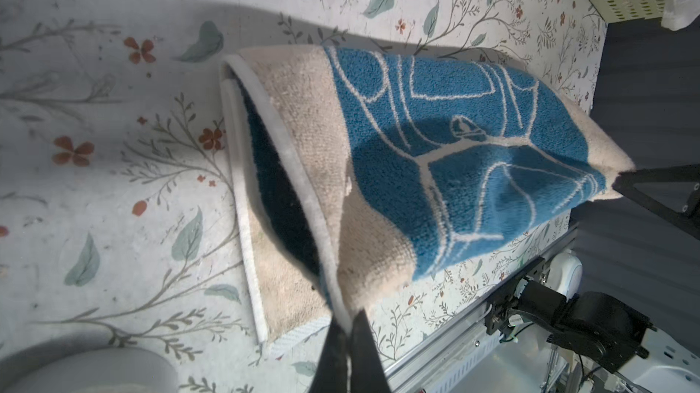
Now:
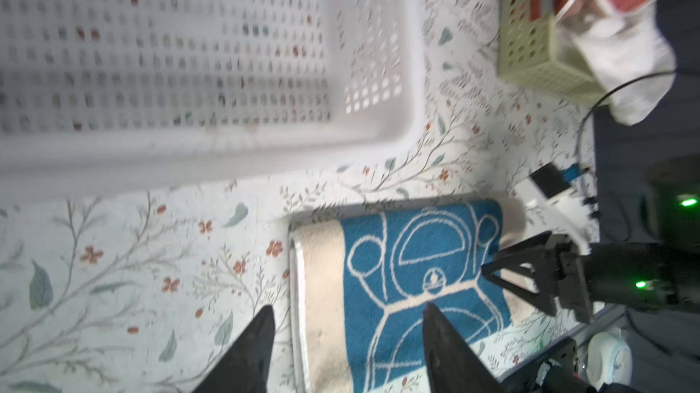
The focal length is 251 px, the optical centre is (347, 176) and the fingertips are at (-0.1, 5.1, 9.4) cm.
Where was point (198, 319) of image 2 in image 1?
[139, 218]
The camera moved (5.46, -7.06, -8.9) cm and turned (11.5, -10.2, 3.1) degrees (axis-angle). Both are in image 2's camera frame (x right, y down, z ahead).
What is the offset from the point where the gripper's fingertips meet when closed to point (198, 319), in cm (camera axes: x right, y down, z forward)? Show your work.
In image 1: (139, 218)
Lens distortion: small, but non-square pixels can throw off triangulation
Estimated depth ~ 23.5 cm
Right of the camera ~ -14.1 cm
Down from the camera ~ 12.6 cm
Offset = (right, down, depth) - fingertips = (-14.1, 12.6, 23.5) - (-0.1, 5.1, 9.4) = (-14.0, 7.5, 14.1) cm
Would closing now pinch that exact spot? no
